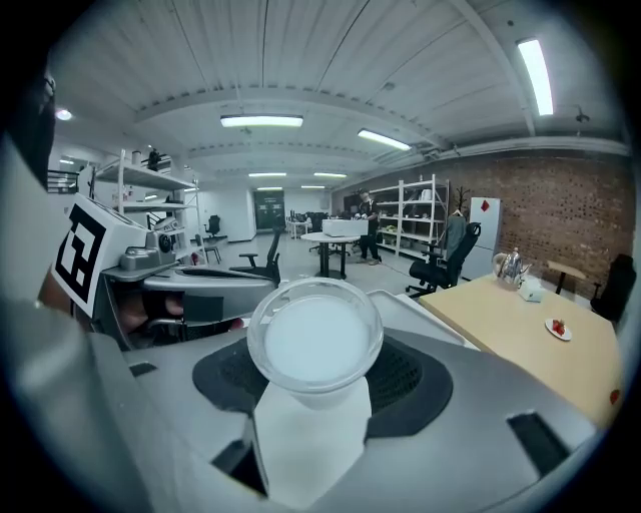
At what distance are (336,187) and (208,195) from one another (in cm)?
550.4

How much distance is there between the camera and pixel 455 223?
87.68 inches

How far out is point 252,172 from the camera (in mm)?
4531

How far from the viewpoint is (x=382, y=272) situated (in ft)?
9.192

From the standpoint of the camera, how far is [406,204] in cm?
355.8

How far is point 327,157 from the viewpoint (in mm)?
4152

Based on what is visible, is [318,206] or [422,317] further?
[318,206]

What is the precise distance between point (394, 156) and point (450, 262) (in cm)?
319.3

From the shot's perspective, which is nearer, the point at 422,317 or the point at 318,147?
the point at 422,317

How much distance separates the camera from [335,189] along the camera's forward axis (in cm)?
641.3

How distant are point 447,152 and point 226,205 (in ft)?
24.427

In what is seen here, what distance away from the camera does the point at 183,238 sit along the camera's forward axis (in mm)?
2558

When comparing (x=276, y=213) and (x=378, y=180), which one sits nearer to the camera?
(x=378, y=180)

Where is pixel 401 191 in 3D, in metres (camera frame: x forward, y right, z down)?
(3.390, 2.038, -1.535)

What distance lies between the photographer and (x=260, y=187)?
232.77 inches

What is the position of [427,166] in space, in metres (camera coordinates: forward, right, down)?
(3.060, 2.719, -2.187)

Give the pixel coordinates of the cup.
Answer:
(315, 340)

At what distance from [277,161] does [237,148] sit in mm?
1571
